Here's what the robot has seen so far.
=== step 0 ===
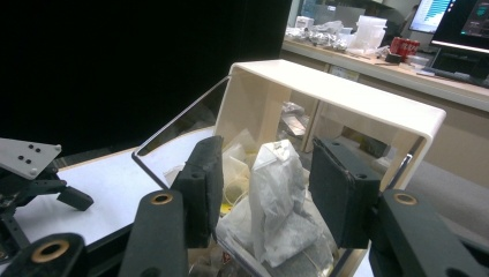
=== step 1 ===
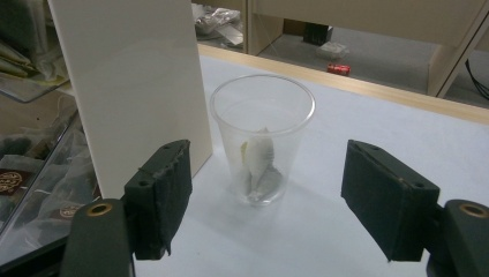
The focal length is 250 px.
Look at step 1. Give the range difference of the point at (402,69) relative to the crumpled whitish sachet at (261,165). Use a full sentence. Relative to the camera, the point at (402,69) is deeper than the crumpled whitish sachet at (261,165) by 148.3 cm.
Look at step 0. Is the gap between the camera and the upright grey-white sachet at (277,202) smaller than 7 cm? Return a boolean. false
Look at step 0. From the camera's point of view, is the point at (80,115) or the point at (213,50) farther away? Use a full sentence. Comparing the point at (80,115) and the point at (213,50), the more distant object is the point at (213,50).
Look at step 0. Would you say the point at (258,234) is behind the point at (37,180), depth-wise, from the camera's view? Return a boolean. false
